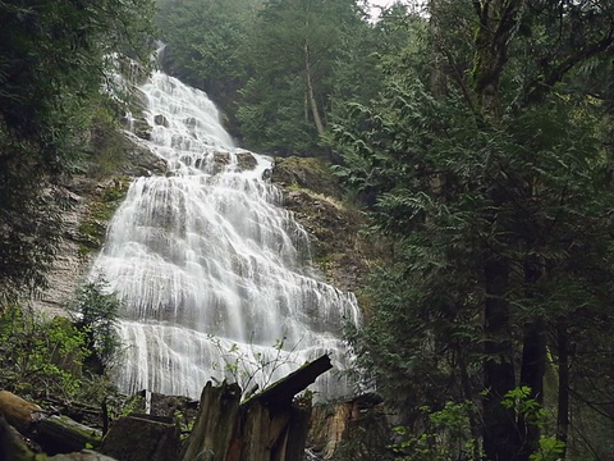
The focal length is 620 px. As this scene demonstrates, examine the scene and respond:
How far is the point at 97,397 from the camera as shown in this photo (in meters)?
9.41

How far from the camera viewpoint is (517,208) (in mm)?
6368

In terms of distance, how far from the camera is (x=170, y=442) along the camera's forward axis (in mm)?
4526

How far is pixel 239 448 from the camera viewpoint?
4.50 metres

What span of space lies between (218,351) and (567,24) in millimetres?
11514

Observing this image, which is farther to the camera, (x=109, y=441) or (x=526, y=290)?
(x=526, y=290)

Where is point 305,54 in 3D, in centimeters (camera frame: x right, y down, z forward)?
(-10, -893, 3161)

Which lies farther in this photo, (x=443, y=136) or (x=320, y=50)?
(x=320, y=50)

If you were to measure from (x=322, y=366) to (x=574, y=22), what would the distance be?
4.24 m

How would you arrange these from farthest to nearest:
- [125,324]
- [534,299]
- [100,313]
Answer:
1. [125,324]
2. [100,313]
3. [534,299]

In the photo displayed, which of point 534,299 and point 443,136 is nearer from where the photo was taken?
point 534,299

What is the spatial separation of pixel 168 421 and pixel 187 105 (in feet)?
105

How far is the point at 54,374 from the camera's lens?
8.55m

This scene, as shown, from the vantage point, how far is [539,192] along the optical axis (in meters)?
6.64

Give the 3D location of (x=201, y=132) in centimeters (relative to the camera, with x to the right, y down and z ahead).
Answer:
(-542, -502, 3205)

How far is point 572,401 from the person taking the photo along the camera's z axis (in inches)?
404

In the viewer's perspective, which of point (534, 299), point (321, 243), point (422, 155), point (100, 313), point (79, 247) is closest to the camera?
point (534, 299)

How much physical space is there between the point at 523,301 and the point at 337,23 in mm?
30317

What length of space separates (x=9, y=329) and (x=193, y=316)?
8.60m

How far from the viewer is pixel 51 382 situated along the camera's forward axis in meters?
8.43

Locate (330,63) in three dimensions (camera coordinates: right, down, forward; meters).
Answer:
(1.19, -8.39, 31.28)

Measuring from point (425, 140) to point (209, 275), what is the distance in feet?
40.5

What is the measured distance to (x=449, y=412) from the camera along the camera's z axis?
580 cm
